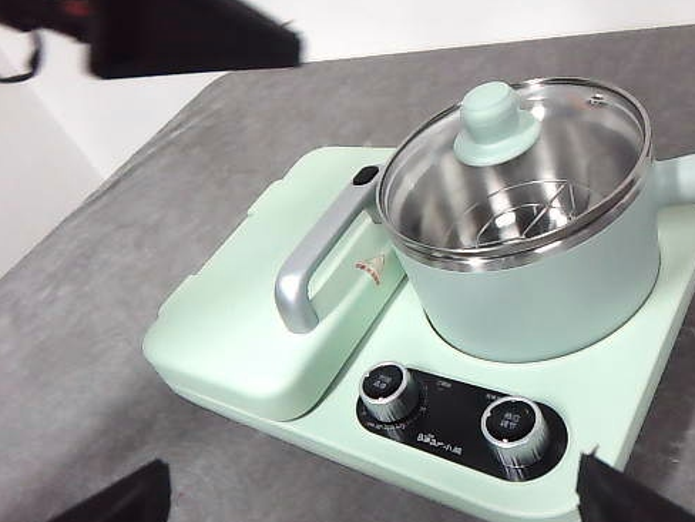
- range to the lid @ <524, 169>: 0.35 m.
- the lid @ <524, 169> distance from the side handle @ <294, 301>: 0.16 m.
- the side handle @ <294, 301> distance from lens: 0.41 m.
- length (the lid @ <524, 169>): 0.16 m.
